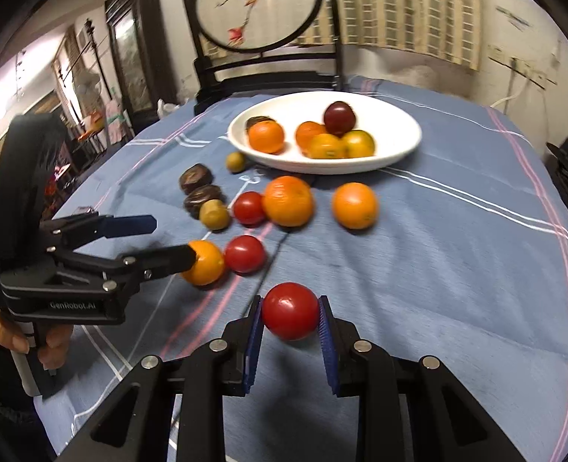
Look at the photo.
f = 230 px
The scene depth at the surface at (x=312, y=269) is 6.6 inches.
The distance between the lens and the red tomato at (x=290, y=310) is 3.9 inches.
Seen from the camera, of the white oval plate at (x=402, y=117) and the surface at (x=380, y=204) the further one is the white oval plate at (x=402, y=117).
The distance between the lens and the surface at (x=271, y=227) is 8.0 inches.
The distance between the lens and the surface at (x=384, y=333) is 4.9 inches.
Looking at the surface at (x=316, y=423) and the surface at (x=373, y=131), what sits nearer the lens is the surface at (x=316, y=423).
